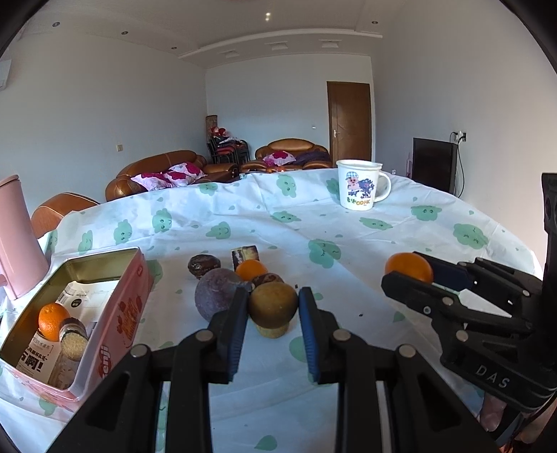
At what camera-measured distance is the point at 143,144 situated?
2659 mm

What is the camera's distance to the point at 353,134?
407.3cm

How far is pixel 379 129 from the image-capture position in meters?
3.730

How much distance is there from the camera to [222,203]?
1.466 ft

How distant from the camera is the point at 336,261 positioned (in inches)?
10.04

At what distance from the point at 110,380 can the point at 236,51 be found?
480.5 cm

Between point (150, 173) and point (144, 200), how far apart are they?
2356mm

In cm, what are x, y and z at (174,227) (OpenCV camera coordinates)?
(-20.2, 0.0, 39.6)

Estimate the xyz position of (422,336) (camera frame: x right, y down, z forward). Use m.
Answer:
(0.128, 0.094, 0.143)

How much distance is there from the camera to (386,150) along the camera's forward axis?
3592mm

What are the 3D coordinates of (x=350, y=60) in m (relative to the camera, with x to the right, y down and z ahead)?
(1.504, -3.473, 3.425)

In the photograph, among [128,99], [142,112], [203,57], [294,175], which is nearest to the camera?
[294,175]

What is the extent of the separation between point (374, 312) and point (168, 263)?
0.872 feet

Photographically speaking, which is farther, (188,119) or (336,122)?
(336,122)

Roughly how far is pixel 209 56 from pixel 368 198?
463.6cm

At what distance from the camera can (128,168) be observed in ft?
7.533

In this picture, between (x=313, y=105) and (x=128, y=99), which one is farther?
(x=313, y=105)

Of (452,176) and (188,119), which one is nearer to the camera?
(452,176)

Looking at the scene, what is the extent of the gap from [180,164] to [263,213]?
118.76 inches

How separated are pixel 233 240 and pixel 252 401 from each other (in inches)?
9.75

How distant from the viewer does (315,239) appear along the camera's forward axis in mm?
315

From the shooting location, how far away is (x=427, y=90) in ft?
6.358

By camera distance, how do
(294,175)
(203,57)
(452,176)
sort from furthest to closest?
(203,57), (452,176), (294,175)
